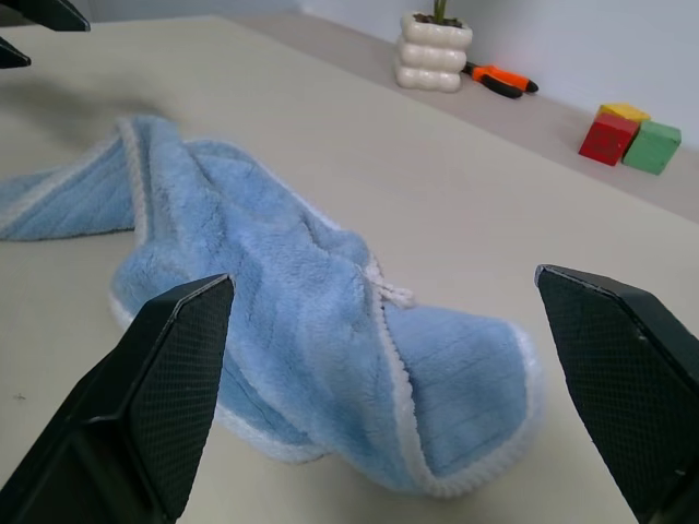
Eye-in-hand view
Check: the surface at (94, 216) nearer than 4.6 inches to camera? Format: JSON
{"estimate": false}

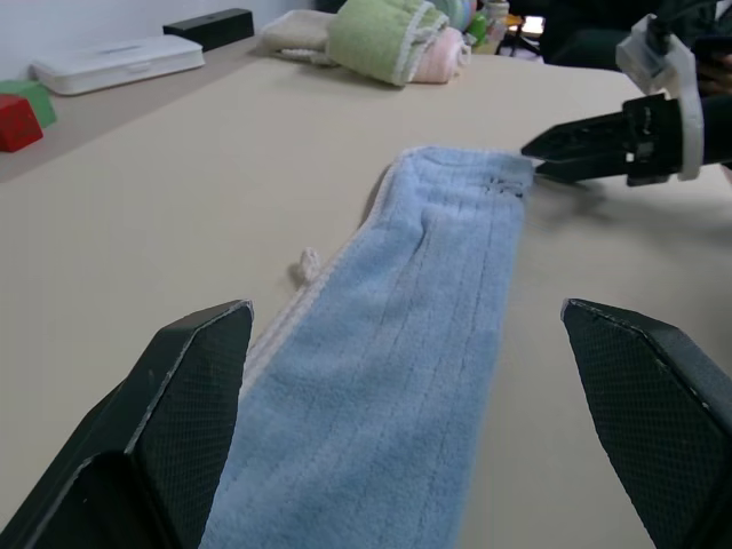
Check: the surface at (500, 386) nearer than 13 inches to camera? Format: JSON
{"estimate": true}

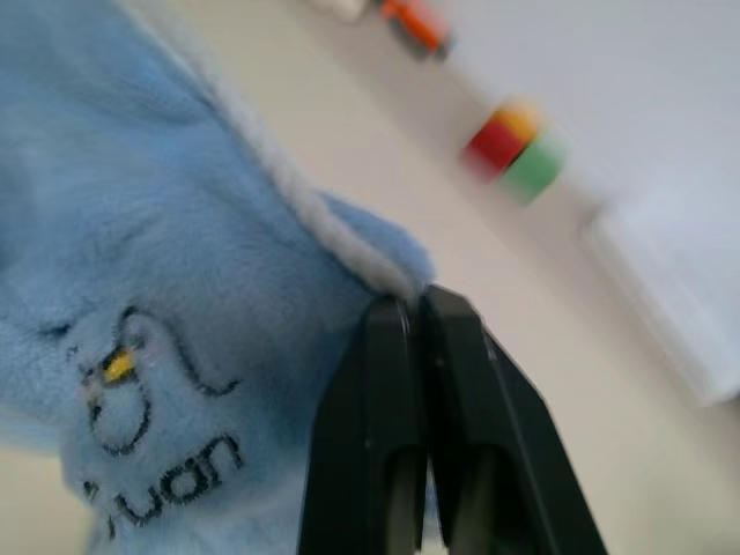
Check: the surface at (241, 508) nearer than 2 inches to camera? Format: JSON
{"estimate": false}

